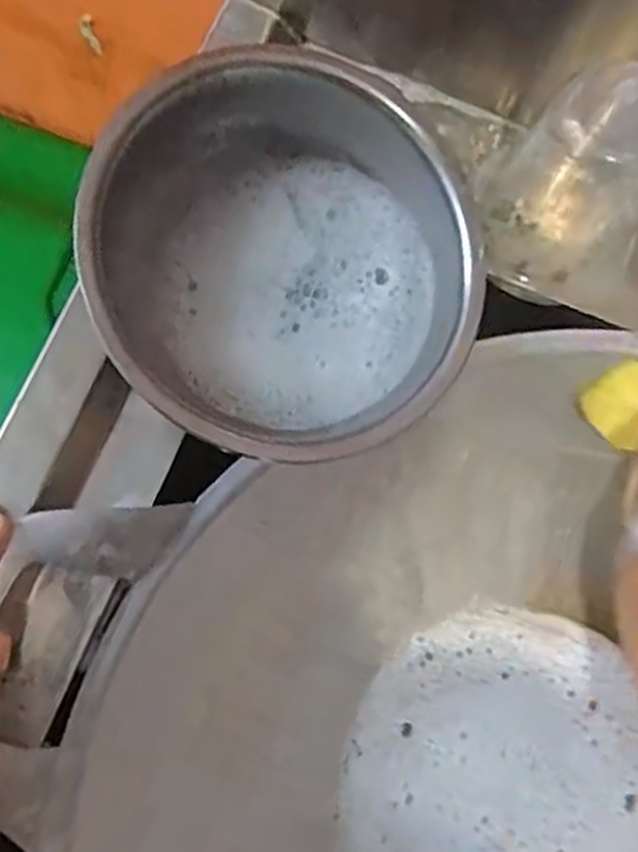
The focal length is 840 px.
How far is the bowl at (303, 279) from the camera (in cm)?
37.3
